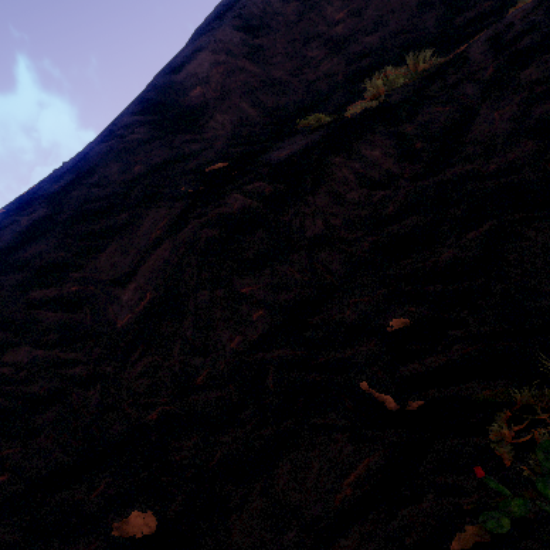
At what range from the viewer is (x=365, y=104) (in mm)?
7200

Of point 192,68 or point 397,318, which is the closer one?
point 397,318

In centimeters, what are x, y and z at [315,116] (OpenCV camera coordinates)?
(67, -266, 785)

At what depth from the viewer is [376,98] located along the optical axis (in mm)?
7623

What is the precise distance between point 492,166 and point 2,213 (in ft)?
28.2

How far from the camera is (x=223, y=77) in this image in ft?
32.7

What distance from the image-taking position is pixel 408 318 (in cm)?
458

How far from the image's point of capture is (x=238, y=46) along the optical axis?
10.4m

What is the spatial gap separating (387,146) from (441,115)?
0.86m

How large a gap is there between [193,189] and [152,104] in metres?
3.70

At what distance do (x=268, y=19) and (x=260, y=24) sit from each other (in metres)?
0.29

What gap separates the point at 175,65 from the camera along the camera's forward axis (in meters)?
10.3

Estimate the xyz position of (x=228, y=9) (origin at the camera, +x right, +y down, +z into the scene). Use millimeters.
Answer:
(-1170, -6587, 11643)

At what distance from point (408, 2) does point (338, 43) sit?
165 cm

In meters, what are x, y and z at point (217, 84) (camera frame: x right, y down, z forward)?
(-1.25, -4.06, 9.91)

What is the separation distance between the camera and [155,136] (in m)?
9.04

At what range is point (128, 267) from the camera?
6.17 m

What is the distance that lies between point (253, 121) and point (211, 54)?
7.77ft

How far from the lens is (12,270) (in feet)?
22.2
